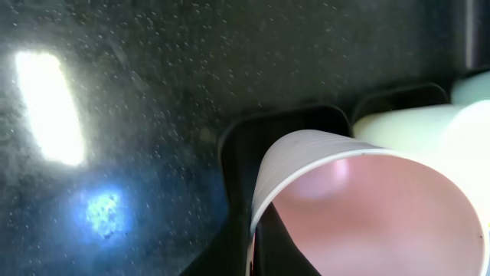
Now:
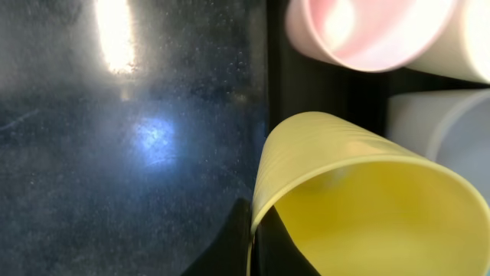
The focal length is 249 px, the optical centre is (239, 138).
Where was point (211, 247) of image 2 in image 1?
on the gripper
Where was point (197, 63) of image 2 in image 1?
[150, 228]
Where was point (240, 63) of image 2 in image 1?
[201, 215]
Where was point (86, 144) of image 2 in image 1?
out of view
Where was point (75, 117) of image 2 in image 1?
out of view
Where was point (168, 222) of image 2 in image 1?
out of view
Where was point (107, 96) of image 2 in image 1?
out of view
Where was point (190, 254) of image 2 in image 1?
out of view
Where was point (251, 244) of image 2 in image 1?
on the gripper
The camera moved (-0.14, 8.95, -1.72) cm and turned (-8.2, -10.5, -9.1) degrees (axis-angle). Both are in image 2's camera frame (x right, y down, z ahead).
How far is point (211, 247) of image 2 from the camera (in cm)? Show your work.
Same point in image 1: it moves with the camera, so can't triangulate
Depth ≈ 6.5 cm
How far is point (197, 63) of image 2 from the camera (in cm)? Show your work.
Same point in image 1: (150, 228)
Lens distortion: small
Without the rotation = (150, 228) rotated by (8.2, 10.5, 9.1) degrees = (192, 176)
Parallax in y = 176 - 63 = 113 px
Pixels from centre = 176 - 138 = 38 px
Depth = (focal length × move down - pixels from centre × move ahead) / parallax = (249 × 8.95 - 38 × (-1.72)) / 113 = (2228.55 - (-65.36)) / 113 = 2293.91 / 113 = 20.3 cm
